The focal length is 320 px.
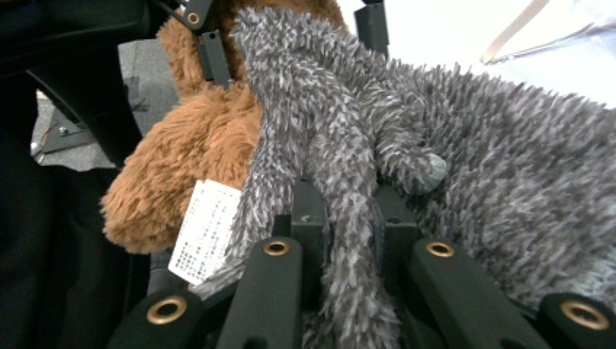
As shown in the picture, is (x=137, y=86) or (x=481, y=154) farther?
(x=137, y=86)

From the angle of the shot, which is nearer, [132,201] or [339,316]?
[339,316]

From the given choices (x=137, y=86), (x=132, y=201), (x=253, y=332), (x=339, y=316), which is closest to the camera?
(x=253, y=332)

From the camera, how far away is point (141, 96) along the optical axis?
1.323 metres

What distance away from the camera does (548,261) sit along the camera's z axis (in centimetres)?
8.7

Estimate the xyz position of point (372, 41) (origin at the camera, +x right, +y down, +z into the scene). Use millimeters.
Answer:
(37, -75, 177)

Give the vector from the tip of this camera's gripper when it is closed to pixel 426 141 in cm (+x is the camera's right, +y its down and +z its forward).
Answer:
(3.4, -1.8, 0.2)

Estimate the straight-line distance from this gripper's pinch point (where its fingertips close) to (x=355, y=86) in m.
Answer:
0.045

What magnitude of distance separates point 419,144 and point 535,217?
39 mm

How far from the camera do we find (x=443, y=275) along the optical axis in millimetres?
61

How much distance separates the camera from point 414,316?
0.068 m

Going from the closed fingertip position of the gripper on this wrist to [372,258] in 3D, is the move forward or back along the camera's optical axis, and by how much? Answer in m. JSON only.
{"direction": "back", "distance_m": 0.034}

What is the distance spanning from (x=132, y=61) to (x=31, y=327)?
4.995ft

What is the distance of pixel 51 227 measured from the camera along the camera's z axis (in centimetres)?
26.6

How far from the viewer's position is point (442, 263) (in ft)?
0.211

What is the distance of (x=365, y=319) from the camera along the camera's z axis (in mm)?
69

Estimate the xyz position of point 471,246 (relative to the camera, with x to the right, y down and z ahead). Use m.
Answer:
(0.050, 0.022, 0.095)

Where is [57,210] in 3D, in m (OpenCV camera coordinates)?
(-0.227, 0.033, 0.284)

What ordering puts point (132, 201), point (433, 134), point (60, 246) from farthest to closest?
point (60, 246)
point (132, 201)
point (433, 134)

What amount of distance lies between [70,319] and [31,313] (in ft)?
0.086

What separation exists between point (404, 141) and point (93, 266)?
0.945 feet

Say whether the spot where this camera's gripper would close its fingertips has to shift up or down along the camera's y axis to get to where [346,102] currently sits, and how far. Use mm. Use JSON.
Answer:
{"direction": "up", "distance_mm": 31}

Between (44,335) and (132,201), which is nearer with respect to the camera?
(132,201)

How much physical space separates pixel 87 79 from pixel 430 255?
18.21 inches

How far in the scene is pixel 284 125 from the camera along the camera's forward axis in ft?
0.358

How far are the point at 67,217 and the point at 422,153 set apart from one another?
0.321 meters

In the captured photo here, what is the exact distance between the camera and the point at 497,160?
0.330ft
